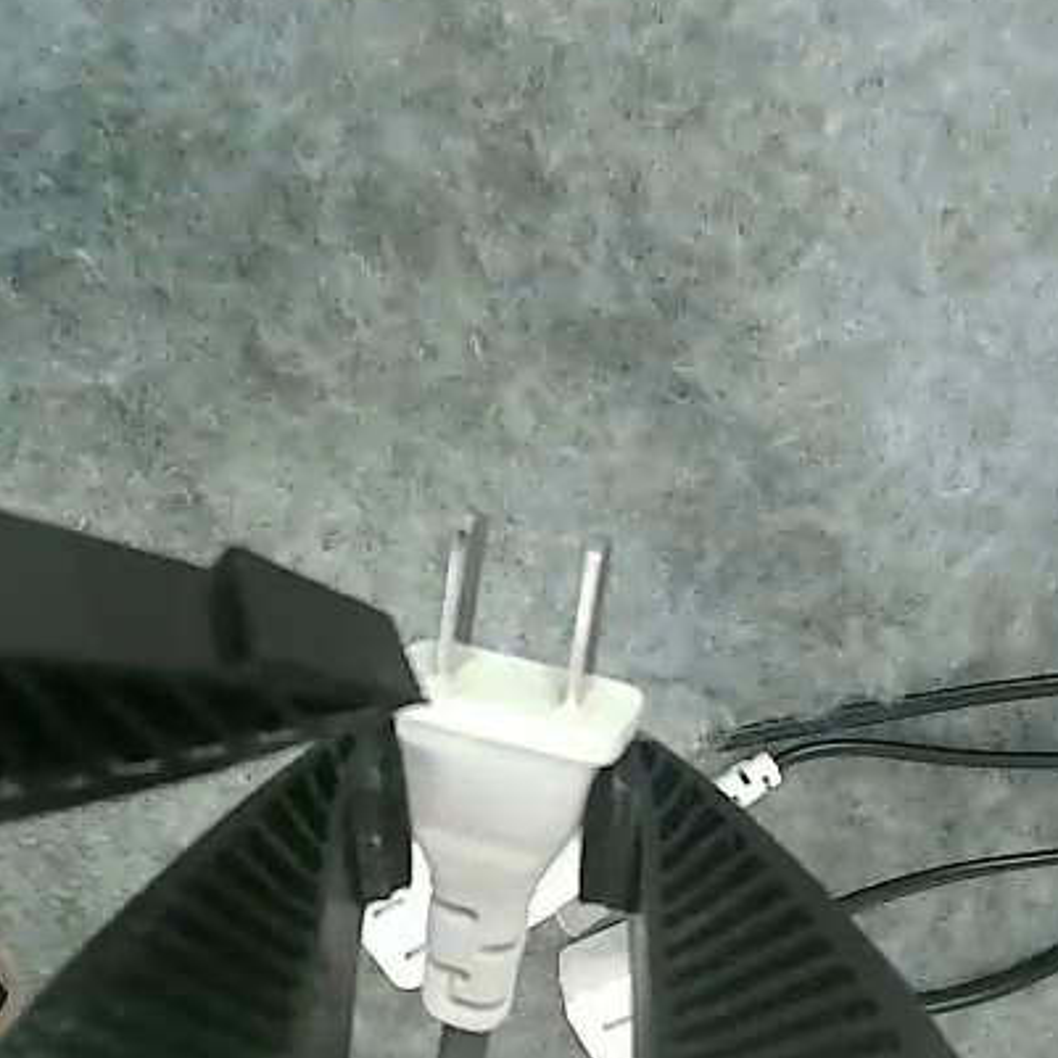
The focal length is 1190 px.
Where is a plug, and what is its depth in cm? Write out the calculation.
Pixel: (507, 742)
Edge pixels: (401, 759), (587, 796)
Size in the image = sqrt((587 - 401)^2 + (796 - 759)^2) = 190 px
True size ≈ 1.8 cm
Depth = focal length * true size / size in the image = 1190 * 1.8 / 190 = 11.3 cm
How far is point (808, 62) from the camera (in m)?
0.194
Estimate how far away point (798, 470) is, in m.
0.219
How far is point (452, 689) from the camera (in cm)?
11.5
